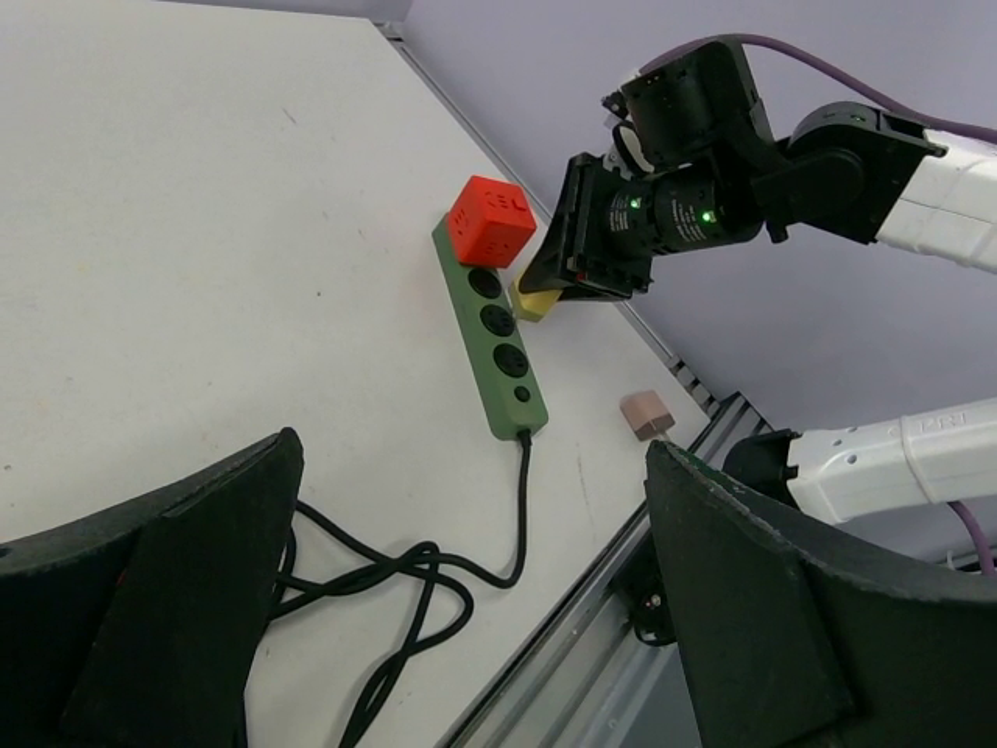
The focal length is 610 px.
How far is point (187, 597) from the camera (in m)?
0.10
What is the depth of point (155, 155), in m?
0.51
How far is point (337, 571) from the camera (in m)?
0.40
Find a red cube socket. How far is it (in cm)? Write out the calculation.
Location: (489, 222)
Edges: (467, 264), (513, 185)
Apparent size = √((513 - 467)² + (264 - 185)²) = 91 px
True size ≈ 8.8 cm
Depth = focal length · true size / apparent size = 610 · 8.8 / 91 = 59.0 cm
